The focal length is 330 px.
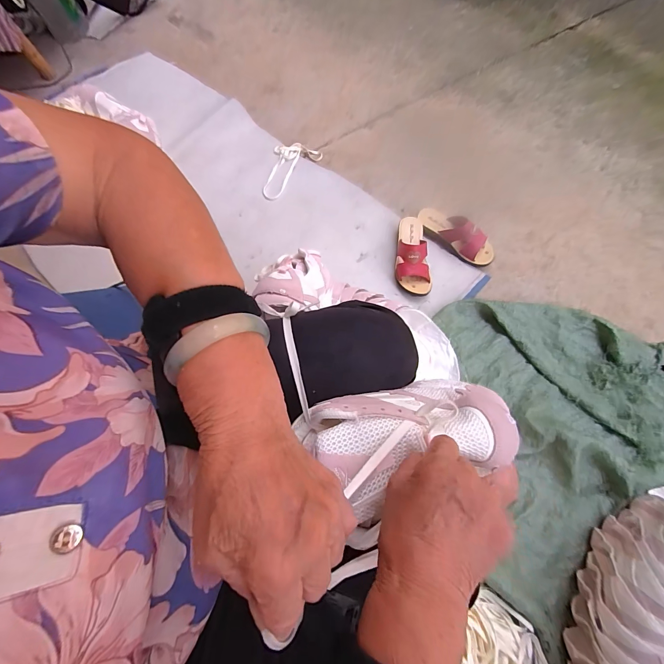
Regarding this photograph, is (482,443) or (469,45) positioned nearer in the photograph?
(482,443)

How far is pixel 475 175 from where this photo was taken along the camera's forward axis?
1.036 m

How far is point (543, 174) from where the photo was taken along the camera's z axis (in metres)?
1.011

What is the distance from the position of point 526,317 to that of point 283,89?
1.146 metres

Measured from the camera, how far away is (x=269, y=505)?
6.34 inches

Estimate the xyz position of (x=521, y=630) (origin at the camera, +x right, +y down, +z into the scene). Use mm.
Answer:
(331, 523, 571)

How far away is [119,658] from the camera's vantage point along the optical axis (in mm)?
161

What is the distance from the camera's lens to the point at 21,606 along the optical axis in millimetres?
140

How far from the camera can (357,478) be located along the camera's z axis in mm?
238

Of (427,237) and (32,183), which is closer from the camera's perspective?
(32,183)

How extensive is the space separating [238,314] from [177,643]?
24.3cm

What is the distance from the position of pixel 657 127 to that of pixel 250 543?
1567 mm

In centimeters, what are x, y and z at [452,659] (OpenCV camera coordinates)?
(6.3, 17.3, 17.2)

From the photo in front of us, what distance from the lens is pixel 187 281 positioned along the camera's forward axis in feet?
0.631

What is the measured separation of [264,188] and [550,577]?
1158 millimetres

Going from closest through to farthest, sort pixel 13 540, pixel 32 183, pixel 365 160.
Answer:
pixel 13 540
pixel 32 183
pixel 365 160

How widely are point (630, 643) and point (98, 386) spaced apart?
0.771 m

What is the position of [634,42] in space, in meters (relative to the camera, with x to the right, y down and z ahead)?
(1.099, -1.055, 1.189)

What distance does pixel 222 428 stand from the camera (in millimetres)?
172

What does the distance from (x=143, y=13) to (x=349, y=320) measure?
178.7 cm

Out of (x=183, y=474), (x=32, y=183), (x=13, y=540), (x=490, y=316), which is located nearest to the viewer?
(x=13, y=540)

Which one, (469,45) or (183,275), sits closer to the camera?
(183,275)

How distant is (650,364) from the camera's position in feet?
2.337
